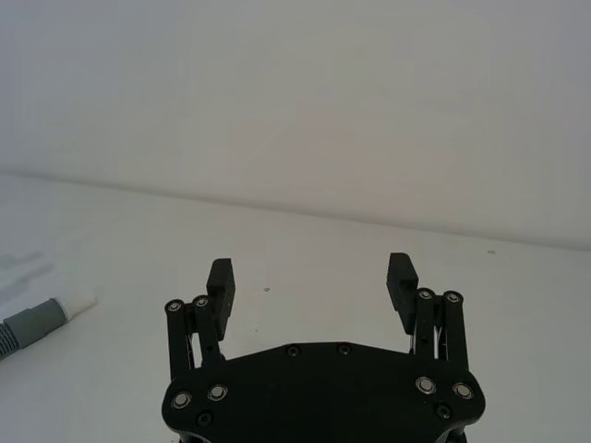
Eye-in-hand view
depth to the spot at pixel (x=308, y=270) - 14.5 inches.
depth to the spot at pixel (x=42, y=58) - 19.3 inches.
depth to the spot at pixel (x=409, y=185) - 16.3 inches.
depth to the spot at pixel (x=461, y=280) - 13.5 inches.
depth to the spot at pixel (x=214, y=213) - 19.0 inches.
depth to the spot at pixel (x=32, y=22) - 18.5 inches.
